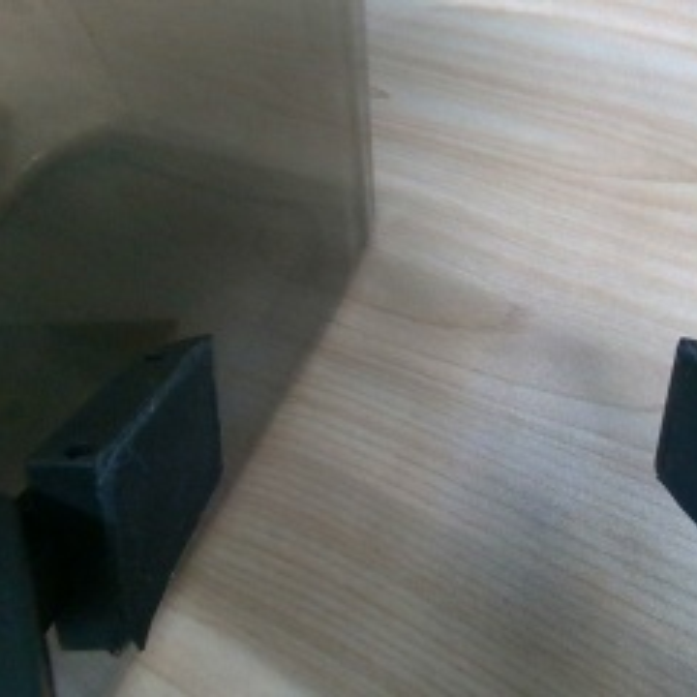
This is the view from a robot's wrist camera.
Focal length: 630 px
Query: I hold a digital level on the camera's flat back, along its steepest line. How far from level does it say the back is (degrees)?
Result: About 32 degrees
